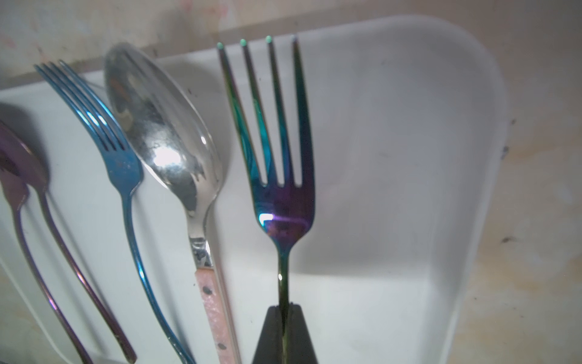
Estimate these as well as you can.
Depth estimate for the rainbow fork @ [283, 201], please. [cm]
8.3

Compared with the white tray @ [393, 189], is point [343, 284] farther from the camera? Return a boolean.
true

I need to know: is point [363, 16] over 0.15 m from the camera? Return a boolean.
false

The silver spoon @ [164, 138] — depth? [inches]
3.2

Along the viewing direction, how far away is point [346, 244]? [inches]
4.0

